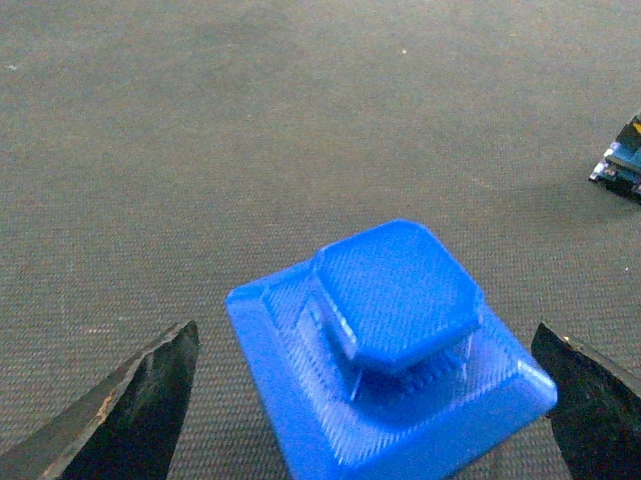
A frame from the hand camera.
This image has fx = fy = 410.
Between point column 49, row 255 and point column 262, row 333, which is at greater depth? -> point column 49, row 255
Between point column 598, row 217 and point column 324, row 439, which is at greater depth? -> point column 598, row 217
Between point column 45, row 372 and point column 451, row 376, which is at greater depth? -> point column 45, row 372
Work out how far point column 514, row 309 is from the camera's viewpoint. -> 15.8cm
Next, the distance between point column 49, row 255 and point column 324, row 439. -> 16.6cm
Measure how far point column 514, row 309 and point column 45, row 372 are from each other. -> 17.3cm
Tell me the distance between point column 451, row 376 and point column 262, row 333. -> 3.6cm
